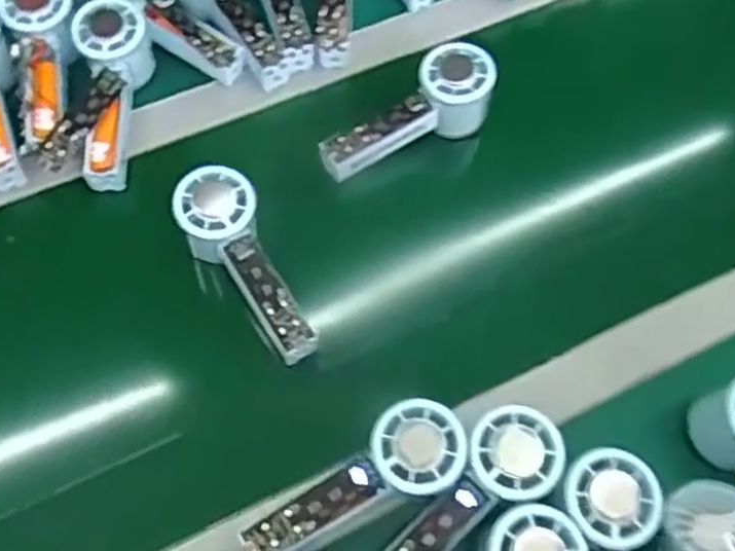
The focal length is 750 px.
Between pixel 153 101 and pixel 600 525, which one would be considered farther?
pixel 153 101

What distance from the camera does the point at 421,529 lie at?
45.9cm

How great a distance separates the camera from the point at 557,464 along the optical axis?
0.459 metres

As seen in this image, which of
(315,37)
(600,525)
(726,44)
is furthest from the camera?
(726,44)

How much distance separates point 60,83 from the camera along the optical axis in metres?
0.606

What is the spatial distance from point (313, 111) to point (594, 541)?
1.468 feet

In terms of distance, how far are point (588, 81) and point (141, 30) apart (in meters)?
1.397

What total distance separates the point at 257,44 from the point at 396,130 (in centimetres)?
14.0

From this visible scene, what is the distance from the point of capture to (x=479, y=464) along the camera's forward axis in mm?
461

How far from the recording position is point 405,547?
0.456 meters

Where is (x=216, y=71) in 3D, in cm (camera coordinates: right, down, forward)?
(-12.6, -17.0, 62.2)

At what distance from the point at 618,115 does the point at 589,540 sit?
1.522 metres

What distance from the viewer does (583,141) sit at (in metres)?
1.823

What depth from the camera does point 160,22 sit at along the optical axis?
0.621 metres

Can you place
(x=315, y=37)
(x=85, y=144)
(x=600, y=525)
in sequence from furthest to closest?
1. (x=315, y=37)
2. (x=85, y=144)
3. (x=600, y=525)

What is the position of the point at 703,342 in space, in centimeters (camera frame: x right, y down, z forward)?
(24.8, 5.0, 55.9)

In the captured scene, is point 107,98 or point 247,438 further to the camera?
point 247,438

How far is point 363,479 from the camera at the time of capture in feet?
1.506

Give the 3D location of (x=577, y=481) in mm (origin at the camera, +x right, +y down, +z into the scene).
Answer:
(127, 125, 457)

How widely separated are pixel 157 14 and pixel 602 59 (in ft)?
4.525

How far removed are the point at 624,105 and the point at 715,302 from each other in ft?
4.328

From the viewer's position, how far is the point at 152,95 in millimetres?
639

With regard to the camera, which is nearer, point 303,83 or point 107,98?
point 107,98
